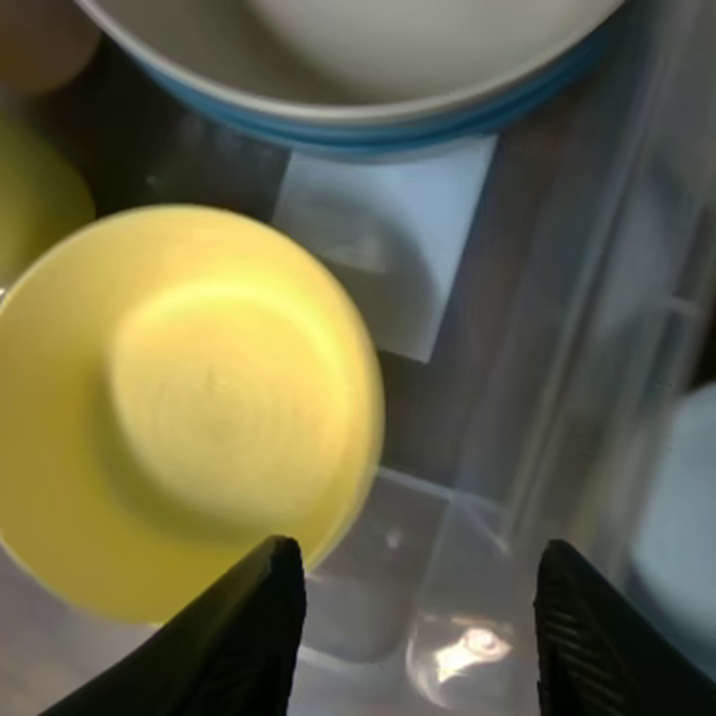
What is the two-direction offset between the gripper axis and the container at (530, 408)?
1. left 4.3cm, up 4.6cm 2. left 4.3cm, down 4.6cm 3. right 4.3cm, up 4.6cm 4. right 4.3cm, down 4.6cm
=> 4. right 4.3cm, down 4.6cm
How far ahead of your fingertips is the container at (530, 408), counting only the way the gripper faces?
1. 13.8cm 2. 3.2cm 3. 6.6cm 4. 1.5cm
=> 1. 13.8cm
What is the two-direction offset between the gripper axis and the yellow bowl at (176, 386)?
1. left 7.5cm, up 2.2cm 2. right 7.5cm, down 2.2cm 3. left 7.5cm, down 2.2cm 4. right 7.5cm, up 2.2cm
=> 3. left 7.5cm, down 2.2cm
